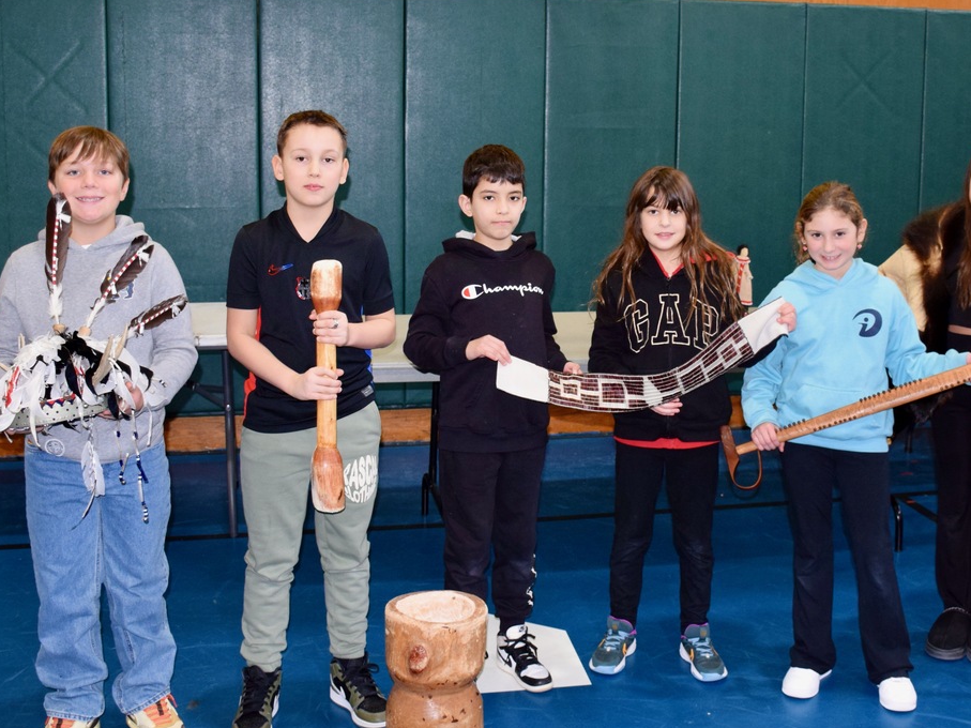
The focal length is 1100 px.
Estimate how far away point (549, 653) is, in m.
3.221
